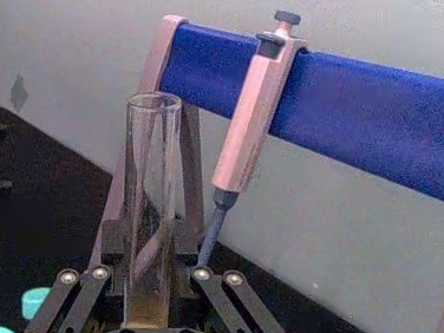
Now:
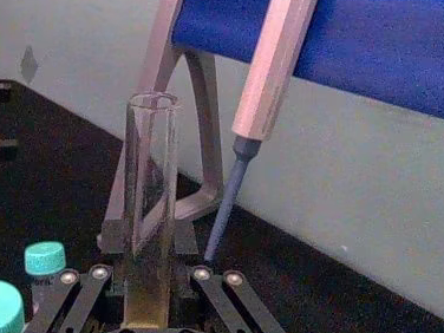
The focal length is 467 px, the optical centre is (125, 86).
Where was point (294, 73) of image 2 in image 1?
[269, 131]
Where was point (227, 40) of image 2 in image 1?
[210, 95]
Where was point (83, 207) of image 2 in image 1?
[70, 241]
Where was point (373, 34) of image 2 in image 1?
[339, 102]
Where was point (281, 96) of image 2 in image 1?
[257, 150]
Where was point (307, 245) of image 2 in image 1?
[281, 282]
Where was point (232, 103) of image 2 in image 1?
[213, 144]
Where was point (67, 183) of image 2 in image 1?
[55, 217]
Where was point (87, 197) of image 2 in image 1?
[75, 232]
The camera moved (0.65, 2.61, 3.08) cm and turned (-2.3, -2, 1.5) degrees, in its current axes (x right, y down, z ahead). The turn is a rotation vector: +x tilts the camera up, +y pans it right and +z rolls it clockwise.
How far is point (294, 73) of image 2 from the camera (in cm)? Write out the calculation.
Match in image 1: (269, 131)
Lens distortion: small
Corrected for the turn = (269, 131) rotated by (2.3, 2, -1.5) degrees = (288, 109)
Shift in y = 109 - 73 = 36 px
Pixels from centre = 109 - 86 = 23 px
Depth = (focal length * move down - pixels from centre * move ahead) / shift = (467 * 2.61 - 23 * 3.08) / 36 = (1218.87 - 70.84) / 36 = 1148.03 / 36 = 31.9 cm
